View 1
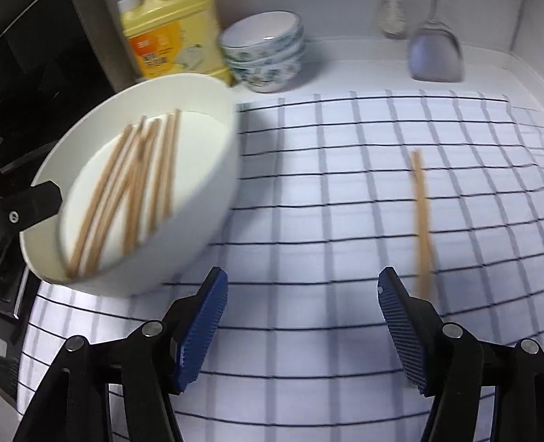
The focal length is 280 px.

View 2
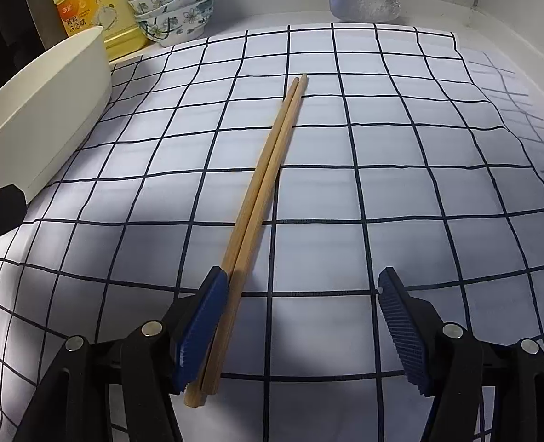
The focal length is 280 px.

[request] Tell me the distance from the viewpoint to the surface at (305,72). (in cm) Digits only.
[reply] 23.0
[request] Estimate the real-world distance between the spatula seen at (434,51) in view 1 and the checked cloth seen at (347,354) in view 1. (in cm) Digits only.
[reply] 40.3
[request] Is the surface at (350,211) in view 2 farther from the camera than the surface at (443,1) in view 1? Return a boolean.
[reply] false
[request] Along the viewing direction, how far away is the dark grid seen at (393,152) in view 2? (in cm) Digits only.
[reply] 16.5
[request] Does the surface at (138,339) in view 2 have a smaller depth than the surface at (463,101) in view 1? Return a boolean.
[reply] true
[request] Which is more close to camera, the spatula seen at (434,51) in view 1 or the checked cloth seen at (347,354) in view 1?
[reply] checked cloth
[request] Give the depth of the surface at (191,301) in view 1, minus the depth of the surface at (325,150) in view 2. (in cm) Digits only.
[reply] -7.9
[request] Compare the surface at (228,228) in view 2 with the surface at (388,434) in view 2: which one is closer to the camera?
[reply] surface at (388,434) in view 2
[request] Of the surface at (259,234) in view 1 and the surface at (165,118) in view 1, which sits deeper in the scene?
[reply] surface at (165,118) in view 1
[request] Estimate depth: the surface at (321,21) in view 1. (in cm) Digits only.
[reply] 37.2
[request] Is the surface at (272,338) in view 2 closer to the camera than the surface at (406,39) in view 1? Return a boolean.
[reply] true
